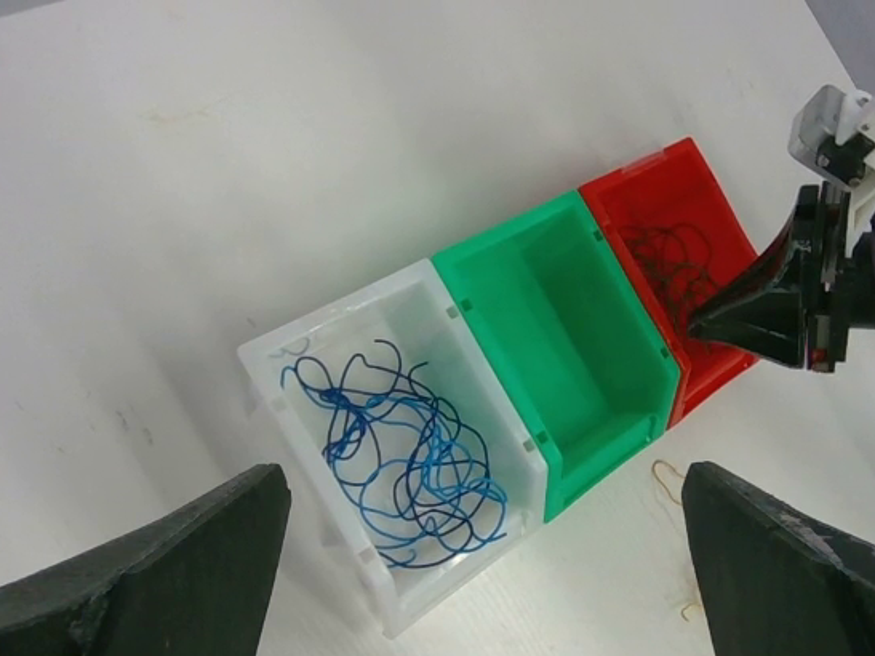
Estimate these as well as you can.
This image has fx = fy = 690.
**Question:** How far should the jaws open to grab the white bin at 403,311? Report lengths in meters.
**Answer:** 0.119 meters wide.

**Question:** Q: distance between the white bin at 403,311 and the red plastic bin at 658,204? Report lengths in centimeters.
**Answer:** ~23.9 centimeters

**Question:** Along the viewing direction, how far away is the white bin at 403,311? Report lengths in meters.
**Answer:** I'd say 0.429 meters.

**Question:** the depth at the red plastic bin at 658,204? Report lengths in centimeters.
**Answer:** That's 54.5 centimeters.

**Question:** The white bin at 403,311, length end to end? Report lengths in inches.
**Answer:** Probably 7.1 inches.

